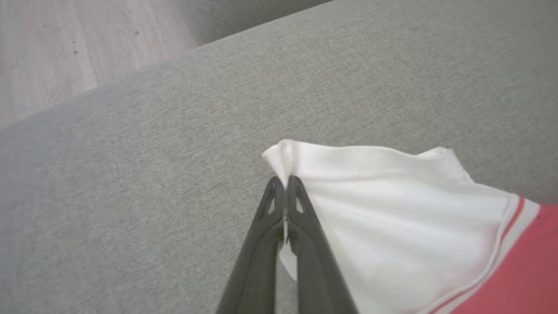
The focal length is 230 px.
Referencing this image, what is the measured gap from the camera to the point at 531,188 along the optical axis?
0.493 ft

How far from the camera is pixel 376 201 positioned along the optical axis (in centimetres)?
13.5

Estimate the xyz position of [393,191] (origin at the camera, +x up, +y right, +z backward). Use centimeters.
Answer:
(-2.0, 6.8, -13.7)

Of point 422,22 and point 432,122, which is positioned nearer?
point 432,122

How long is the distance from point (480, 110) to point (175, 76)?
0.764 feet

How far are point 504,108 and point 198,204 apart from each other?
0.233 meters

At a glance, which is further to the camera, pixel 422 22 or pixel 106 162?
pixel 422 22

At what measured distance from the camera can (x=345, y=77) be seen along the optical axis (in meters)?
0.175

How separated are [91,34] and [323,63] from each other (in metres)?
0.710

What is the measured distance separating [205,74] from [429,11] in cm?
19.9

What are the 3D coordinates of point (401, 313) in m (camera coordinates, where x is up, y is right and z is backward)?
(-0.085, 0.067, -0.120)

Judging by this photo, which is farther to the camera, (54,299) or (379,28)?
(379,28)

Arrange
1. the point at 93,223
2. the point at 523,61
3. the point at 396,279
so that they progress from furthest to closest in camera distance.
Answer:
1. the point at 523,61
2. the point at 93,223
3. the point at 396,279

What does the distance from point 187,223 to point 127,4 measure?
739 mm

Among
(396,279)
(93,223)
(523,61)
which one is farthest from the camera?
(523,61)

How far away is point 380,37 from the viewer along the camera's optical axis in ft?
0.616

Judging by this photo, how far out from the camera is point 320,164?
0.141 meters

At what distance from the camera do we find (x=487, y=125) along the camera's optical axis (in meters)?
0.162

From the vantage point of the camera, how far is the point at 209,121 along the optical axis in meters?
0.167

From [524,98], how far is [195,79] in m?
0.256

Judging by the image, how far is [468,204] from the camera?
5.26 inches

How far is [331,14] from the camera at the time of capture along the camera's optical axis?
202 millimetres

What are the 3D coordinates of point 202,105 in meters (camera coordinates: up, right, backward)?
(0.038, -0.056, -0.172)
